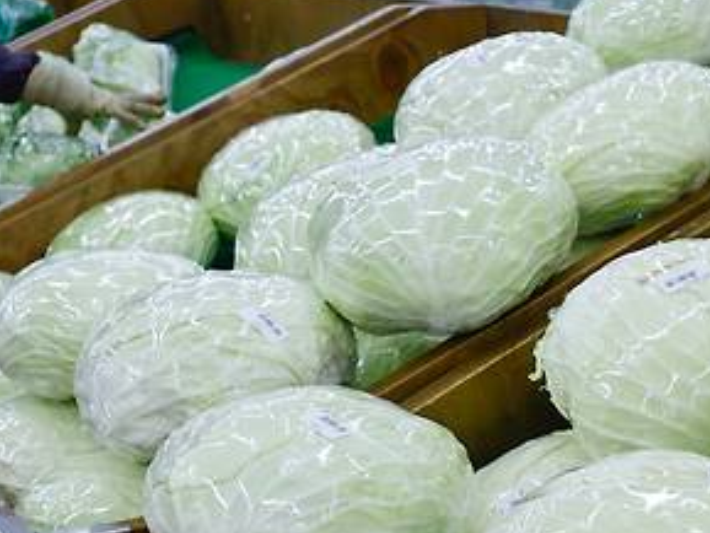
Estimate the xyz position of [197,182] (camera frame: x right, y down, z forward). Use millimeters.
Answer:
(-305, -162, 2623)

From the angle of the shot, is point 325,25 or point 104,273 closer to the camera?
point 104,273

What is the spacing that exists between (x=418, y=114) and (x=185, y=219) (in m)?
0.50

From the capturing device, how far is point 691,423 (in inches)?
50.1

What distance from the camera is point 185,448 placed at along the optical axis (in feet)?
4.41

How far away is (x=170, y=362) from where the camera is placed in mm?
1545

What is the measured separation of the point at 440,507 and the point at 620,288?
0.96 ft

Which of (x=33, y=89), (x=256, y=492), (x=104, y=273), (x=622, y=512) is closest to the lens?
(x=622, y=512)

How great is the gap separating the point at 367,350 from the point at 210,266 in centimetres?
71

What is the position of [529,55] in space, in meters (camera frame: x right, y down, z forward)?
(0.27, -0.32, 2.06)

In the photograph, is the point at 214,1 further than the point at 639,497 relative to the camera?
Yes

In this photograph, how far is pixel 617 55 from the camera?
2104mm

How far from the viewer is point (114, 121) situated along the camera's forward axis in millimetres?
3238

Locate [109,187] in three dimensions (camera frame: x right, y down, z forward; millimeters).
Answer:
(-471, -150, 2590)

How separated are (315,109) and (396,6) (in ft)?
1.22

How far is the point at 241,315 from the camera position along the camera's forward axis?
1579 millimetres

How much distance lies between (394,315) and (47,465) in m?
0.50

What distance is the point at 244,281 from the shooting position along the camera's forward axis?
166 cm

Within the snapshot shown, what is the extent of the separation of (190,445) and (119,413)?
249 millimetres

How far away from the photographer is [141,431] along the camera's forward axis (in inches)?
61.6

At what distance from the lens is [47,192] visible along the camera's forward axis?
259 centimetres

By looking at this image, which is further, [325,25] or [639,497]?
[325,25]

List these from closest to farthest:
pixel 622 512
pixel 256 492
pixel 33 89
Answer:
pixel 622 512 < pixel 256 492 < pixel 33 89
